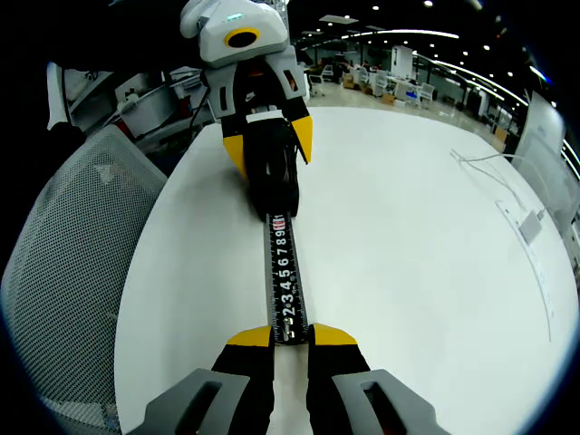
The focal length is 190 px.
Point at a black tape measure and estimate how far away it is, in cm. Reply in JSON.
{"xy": [288, 321], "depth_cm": 11.5}
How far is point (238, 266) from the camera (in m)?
0.158
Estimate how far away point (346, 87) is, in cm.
349.6
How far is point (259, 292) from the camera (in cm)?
14.3
